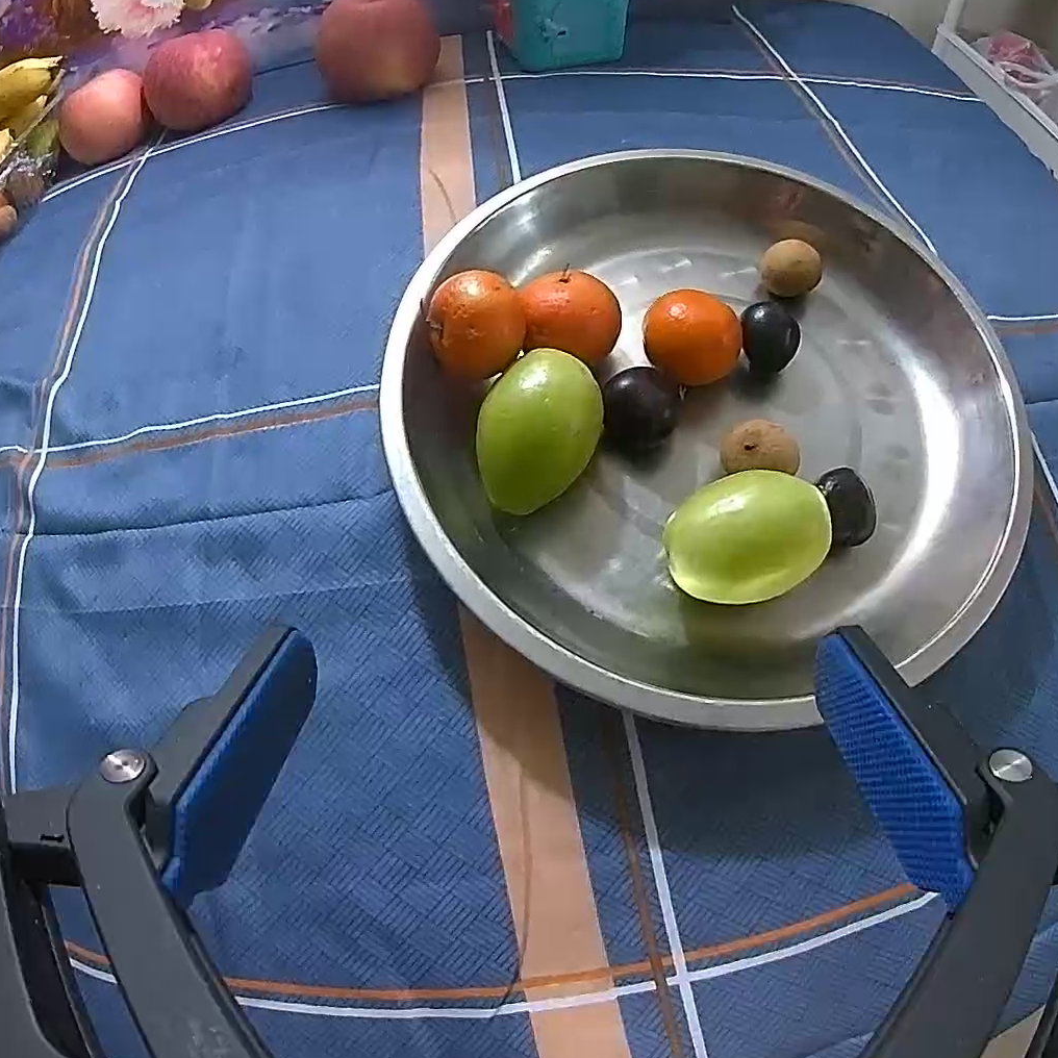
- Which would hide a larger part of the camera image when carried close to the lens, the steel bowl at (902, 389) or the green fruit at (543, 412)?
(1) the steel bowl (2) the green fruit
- (1) the steel bowl
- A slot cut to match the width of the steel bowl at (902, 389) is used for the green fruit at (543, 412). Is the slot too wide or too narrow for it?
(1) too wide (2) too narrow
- (1) too wide
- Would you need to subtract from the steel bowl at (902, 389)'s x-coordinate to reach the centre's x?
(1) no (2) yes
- (2) yes
